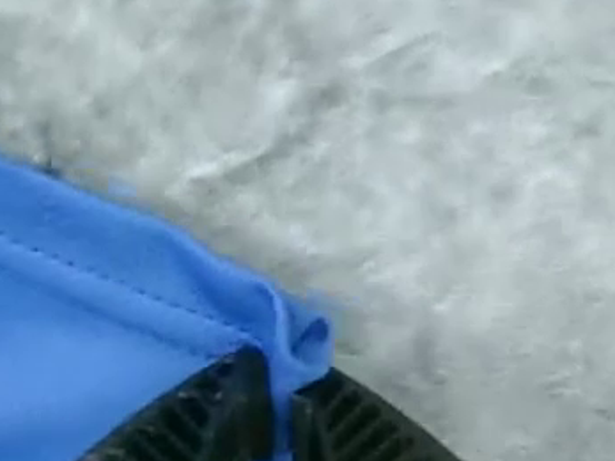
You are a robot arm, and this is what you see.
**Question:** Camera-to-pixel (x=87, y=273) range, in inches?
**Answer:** 4.6 in

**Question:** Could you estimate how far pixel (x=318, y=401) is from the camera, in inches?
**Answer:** 4.5 in

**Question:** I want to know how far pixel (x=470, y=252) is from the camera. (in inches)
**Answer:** 4.6 in

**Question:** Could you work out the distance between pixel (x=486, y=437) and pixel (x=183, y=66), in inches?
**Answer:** 2.9 in

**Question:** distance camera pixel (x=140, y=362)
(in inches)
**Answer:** 4.8 in

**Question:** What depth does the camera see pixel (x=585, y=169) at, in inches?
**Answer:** 4.5 in

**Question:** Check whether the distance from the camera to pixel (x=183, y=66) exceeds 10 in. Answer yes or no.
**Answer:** no

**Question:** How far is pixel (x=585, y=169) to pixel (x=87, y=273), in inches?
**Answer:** 2.9 in

